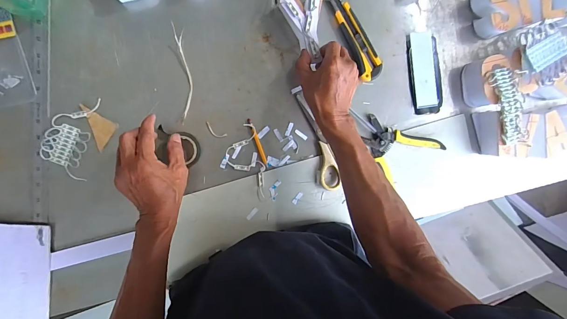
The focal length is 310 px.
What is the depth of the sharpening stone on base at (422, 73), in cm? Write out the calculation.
Opposite edges: (420, 32), (428, 114)
True size ~ 15.1 cm
Size in pixels = sqrt((428 - 420)**2 + (114 - 32)**2) = 82 px
Depth = focal length * true size / size in pixels = 310 * 15.1 / 82 = 57.1 cm
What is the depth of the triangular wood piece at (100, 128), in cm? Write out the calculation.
Opposite edges: (79, 105), (116, 130)
True size ~ 7.3 cm
Size in pixels = sqrt((116 - 79)**2 + (130 - 105)**2) = 45 px
Depth = focal length * true size / size in pixels = 310 * 7.3 / 45 = 50.3 cm
